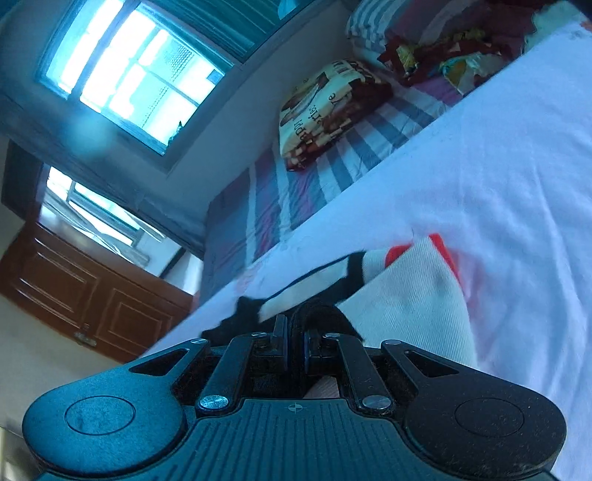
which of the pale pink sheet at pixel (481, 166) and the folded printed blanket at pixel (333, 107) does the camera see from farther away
the folded printed blanket
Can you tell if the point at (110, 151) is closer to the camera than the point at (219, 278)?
nope
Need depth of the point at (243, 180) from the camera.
152.2 centimetres
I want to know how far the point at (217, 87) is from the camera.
129.7 centimetres
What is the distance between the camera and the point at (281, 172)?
117.7 centimetres
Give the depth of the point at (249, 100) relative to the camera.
135.2 centimetres
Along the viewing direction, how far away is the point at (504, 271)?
13.6 centimetres
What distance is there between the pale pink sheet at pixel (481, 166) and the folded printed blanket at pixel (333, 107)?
80.0 centimetres
